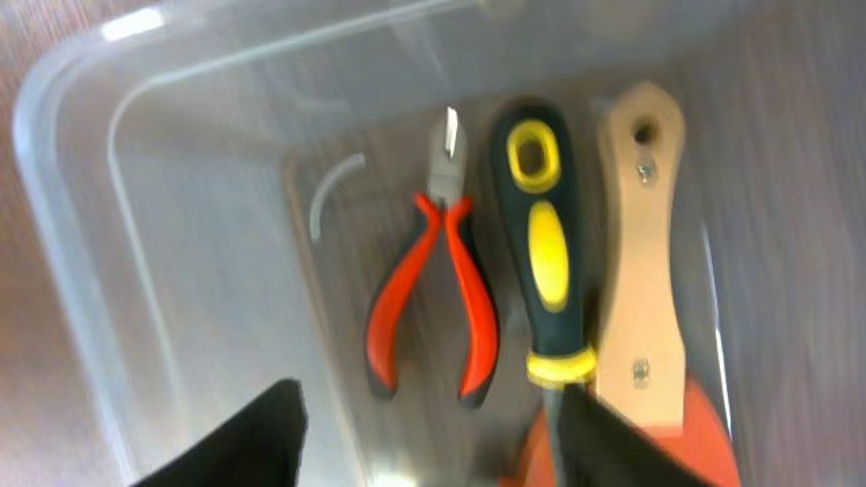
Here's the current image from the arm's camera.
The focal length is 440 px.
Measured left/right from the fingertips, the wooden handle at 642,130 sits three inches right.
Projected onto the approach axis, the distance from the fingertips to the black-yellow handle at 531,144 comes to three inches.
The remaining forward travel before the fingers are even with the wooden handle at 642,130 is three inches.
